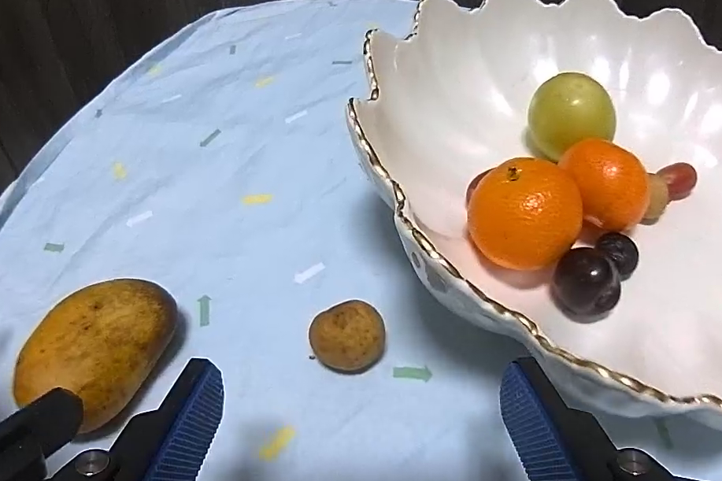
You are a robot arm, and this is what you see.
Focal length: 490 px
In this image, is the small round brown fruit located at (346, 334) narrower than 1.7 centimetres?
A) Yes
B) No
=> B
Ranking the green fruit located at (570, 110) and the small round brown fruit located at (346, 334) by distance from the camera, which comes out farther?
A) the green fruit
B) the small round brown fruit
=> A
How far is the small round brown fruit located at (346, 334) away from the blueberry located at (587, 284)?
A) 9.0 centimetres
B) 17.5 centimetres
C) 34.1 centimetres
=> A
